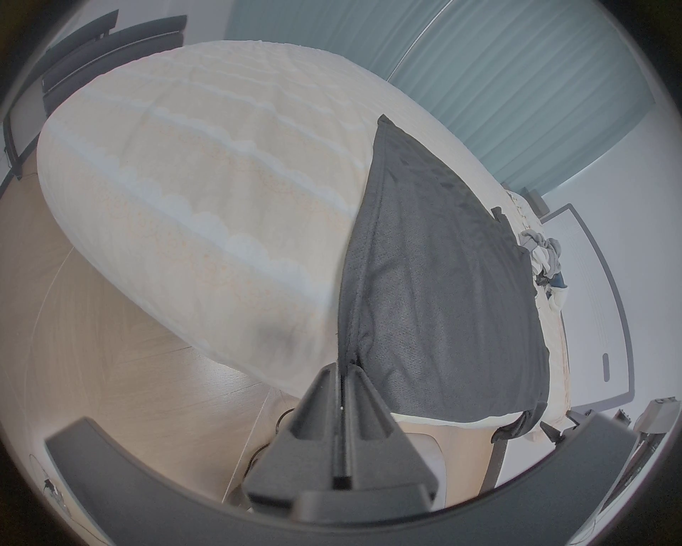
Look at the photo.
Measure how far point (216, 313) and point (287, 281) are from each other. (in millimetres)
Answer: approx. 44 mm
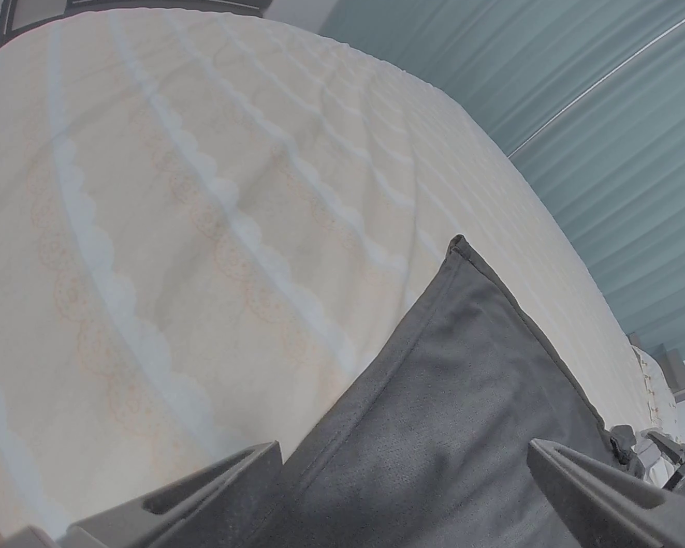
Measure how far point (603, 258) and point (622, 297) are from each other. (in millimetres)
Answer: approx. 282 mm
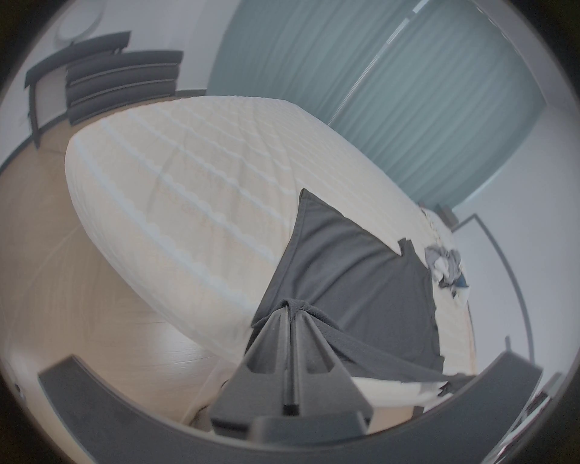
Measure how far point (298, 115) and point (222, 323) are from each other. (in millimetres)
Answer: approx. 1119 mm
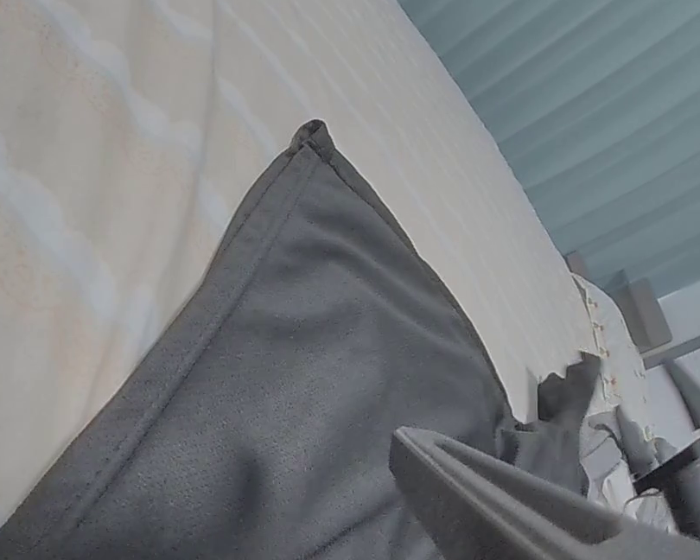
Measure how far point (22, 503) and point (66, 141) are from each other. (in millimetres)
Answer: approx. 119 mm
